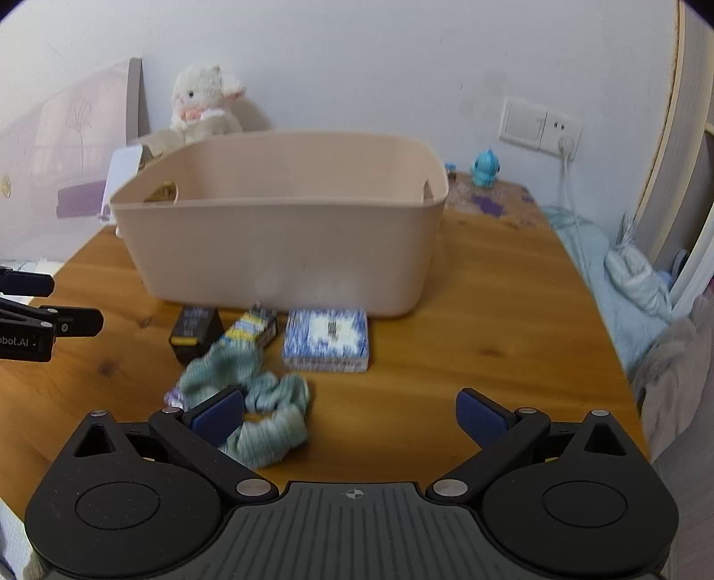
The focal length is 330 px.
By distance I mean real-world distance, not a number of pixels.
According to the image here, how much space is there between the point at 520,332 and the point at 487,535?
0.282 m

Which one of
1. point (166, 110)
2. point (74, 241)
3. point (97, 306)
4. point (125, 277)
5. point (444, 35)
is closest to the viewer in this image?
point (97, 306)

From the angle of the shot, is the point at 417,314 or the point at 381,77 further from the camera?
the point at 381,77

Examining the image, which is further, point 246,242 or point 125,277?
point 125,277

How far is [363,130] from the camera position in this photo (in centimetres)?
58.0

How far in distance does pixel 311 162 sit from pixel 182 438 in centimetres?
36.8

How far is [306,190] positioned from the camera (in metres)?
0.395

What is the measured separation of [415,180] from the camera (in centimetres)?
35.0

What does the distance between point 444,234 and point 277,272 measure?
251 mm

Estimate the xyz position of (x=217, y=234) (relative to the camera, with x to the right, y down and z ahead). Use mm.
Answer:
(-97, -57, 222)

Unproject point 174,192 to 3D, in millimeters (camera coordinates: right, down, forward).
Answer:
(-216, -148, 343)

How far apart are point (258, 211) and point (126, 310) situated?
0.679 feet

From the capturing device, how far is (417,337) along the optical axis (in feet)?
0.925

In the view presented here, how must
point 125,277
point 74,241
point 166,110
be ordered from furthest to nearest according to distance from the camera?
point 74,241 > point 166,110 > point 125,277

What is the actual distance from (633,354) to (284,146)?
1.973 feet

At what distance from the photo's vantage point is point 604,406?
0.742ft

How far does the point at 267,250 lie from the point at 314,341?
0.247 feet

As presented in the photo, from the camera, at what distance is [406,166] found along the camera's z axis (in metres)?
0.356

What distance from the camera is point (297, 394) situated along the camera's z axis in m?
0.217

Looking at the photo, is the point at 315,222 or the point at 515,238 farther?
the point at 515,238

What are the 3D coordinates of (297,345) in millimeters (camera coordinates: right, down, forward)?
(-41, 23, 244)

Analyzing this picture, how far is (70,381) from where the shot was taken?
0.735 feet

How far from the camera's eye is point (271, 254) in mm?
233
